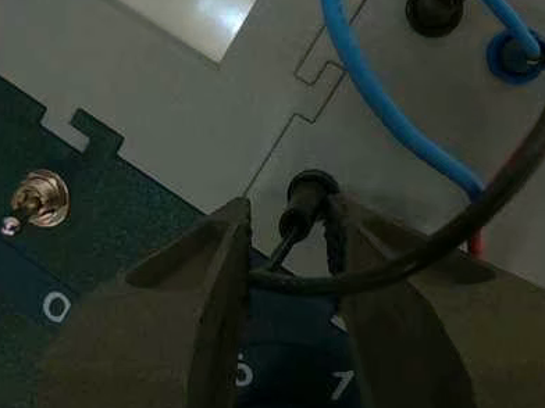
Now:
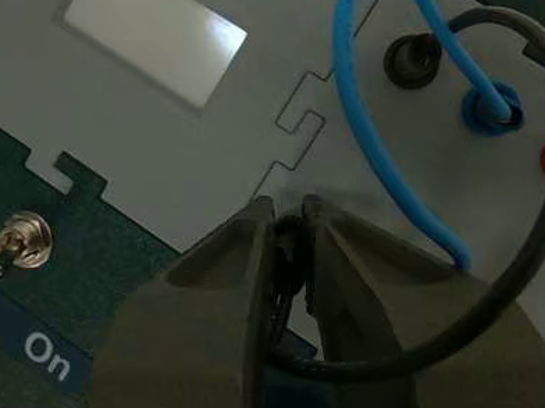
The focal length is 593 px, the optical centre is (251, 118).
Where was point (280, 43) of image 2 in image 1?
out of view
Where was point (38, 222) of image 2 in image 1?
[54, 180]
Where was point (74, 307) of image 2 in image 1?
[92, 266]
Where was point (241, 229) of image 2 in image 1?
on the gripper
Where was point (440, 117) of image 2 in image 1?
[463, 65]
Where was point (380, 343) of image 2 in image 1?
on the gripper
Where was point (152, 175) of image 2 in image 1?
[169, 131]
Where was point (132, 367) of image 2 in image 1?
on the gripper
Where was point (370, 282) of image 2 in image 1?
on the gripper
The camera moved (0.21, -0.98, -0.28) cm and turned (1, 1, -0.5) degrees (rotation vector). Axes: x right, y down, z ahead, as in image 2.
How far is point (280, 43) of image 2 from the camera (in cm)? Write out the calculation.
Same point in image 1: out of view, so can't triangulate
Depth by eye ≈ 15.7 cm
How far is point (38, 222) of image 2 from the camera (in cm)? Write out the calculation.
Same point in image 1: (54, 180)
Lens distortion: small
Without the rotation = (54, 180) rotated by (-1, -1, 0.5) degrees = (41, 189)
Parallax in y = 189 − 222 = -33 px
Pixels from centre = 189 − 118 = 71 px
Depth = (focal length × move down − pixels from centre × move ahead) / parallax = (593 × (-0.98) − 71 × (-0.28)) / (-33) = (-581.14 − (-19.88)) / (-33) = -561.26 / (-33) = 17.0 cm
